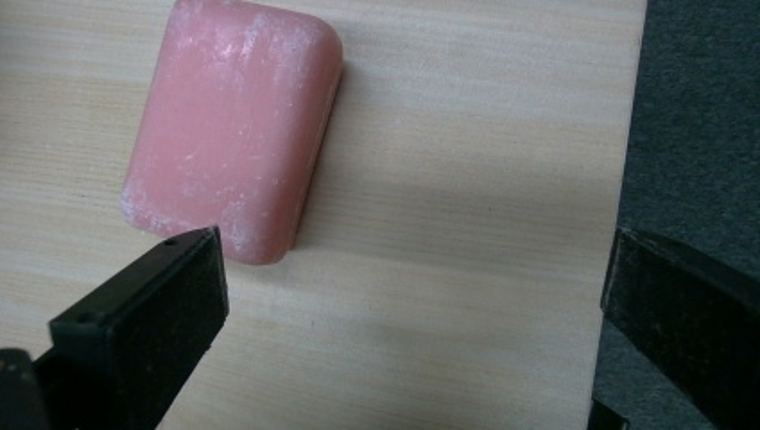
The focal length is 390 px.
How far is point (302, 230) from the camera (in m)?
0.141
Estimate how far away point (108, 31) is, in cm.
15.3
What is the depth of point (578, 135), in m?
0.127
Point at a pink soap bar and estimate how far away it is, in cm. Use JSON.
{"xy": [250, 67], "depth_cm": 11.3}
